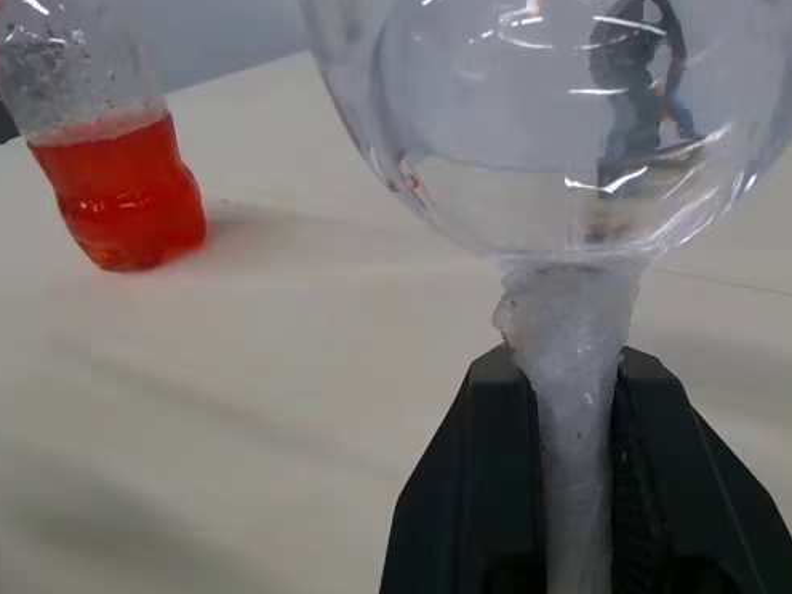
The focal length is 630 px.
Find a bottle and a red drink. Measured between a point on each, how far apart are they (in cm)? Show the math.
Bottle: pixel (79, 85), depth: about 27.3 cm
Red drink: pixel (128, 197), depth: about 30.0 cm
Gap across the image: about 4.6 cm
Depth gap = 30.0 - 27.3 = 2.7 cm
Total distance = sqrt(gap across the image^2 + depth gap^2) = sqrt(4.6^2 + 2.7^2) = 5.3 cm
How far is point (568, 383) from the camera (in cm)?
7.7
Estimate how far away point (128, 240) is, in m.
0.30
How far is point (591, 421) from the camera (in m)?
0.08
